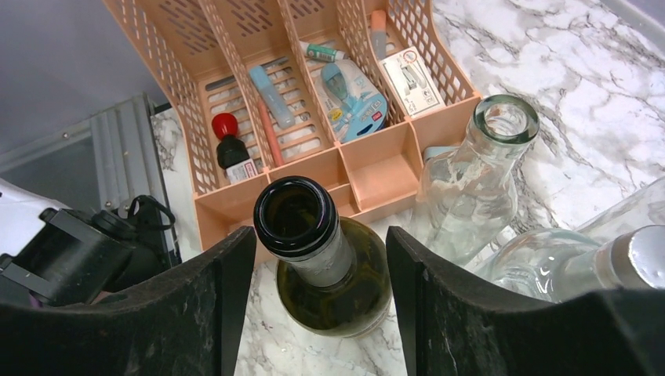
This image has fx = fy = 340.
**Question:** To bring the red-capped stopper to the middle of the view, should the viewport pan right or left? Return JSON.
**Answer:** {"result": "left"}

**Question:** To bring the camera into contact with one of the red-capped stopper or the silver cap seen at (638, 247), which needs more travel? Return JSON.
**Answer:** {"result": "the red-capped stopper"}

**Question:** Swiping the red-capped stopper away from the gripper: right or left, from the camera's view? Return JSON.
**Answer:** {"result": "left"}

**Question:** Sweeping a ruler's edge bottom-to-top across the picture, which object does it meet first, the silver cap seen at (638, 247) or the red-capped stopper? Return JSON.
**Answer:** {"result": "the silver cap"}

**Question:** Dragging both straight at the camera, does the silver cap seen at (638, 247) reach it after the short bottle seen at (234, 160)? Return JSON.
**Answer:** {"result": "no"}

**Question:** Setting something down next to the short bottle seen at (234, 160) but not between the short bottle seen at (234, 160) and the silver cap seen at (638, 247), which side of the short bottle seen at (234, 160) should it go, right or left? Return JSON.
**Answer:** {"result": "left"}

